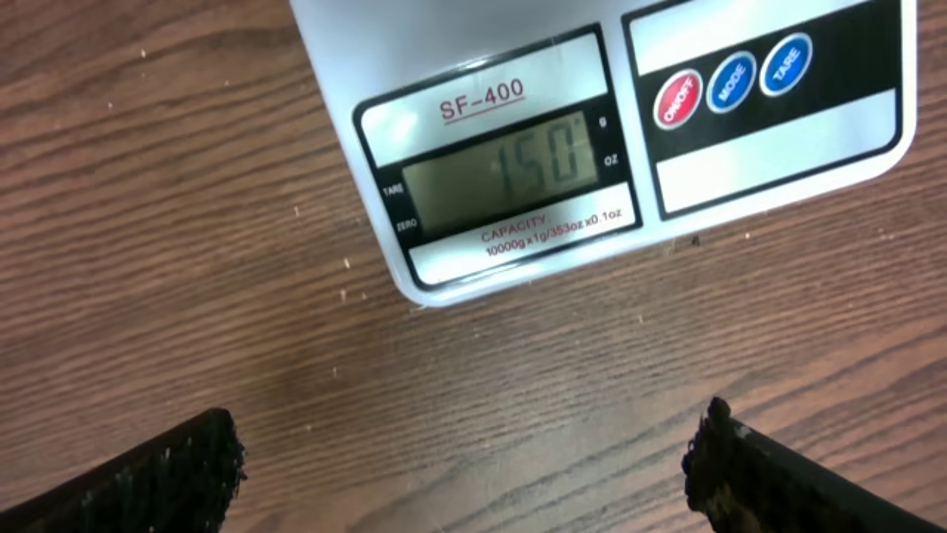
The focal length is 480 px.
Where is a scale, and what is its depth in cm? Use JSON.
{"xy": [567, 131], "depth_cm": 13.0}
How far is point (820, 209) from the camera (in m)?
0.151
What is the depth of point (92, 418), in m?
0.170
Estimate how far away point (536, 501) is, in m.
0.174
